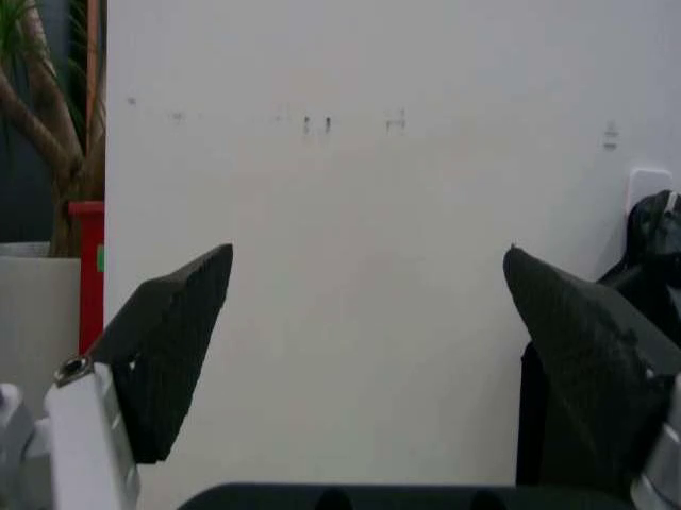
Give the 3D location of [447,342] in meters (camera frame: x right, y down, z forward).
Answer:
(0.156, 0.093, 0.497)

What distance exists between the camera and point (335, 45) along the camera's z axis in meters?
0.501

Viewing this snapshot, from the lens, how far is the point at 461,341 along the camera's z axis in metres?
0.495

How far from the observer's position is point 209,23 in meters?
0.519

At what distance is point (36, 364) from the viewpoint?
799mm

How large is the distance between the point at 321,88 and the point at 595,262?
1.396 feet

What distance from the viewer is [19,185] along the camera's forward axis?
120.0cm

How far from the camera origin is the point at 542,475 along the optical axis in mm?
443

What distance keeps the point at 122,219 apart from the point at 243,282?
212 mm

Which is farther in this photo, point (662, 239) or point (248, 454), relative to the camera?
point (248, 454)

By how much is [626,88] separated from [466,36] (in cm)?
21.9

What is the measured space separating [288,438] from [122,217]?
14.56 inches

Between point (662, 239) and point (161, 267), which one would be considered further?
point (161, 267)

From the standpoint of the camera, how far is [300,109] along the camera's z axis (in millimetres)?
509

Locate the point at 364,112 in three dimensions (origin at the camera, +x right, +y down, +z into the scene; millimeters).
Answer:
(37, -157, 500)

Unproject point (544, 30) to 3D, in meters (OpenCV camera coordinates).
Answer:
(0.282, -0.234, 0.472)

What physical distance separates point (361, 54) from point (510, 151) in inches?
9.23

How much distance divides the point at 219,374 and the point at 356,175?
0.310 metres

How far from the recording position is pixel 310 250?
51.4 centimetres

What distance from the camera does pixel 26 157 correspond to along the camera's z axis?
118.9 cm
